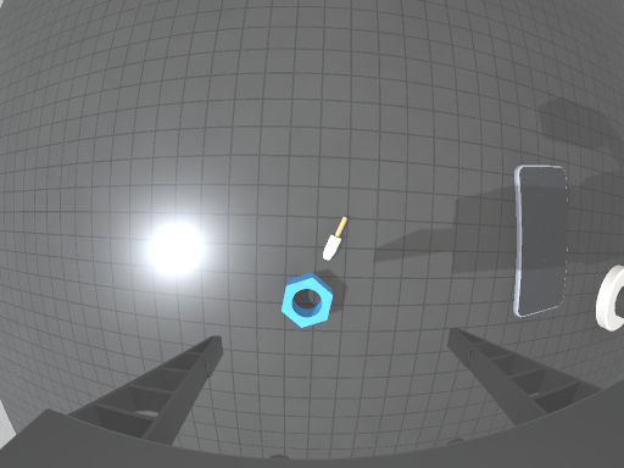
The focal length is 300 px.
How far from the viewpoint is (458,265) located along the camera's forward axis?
0.261 metres

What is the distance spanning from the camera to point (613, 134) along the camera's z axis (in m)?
0.246

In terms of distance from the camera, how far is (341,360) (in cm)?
27.0

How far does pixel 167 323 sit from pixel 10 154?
0.316 meters

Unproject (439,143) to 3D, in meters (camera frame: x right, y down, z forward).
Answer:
(0.115, -0.082, 0.250)

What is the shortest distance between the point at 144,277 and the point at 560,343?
481 mm

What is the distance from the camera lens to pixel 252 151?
250mm

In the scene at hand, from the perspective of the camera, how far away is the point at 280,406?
275 mm

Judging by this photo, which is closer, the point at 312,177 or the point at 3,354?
the point at 312,177

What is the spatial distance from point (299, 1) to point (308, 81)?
9.2 centimetres

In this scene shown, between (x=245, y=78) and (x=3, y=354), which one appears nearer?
(x=245, y=78)

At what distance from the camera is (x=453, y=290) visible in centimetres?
26.4

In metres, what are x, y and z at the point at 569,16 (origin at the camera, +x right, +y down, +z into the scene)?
(0.353, -0.298, 0.230)

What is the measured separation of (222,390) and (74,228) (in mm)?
232

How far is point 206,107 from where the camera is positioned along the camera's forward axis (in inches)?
9.68

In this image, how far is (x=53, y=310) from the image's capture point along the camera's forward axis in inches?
10.45
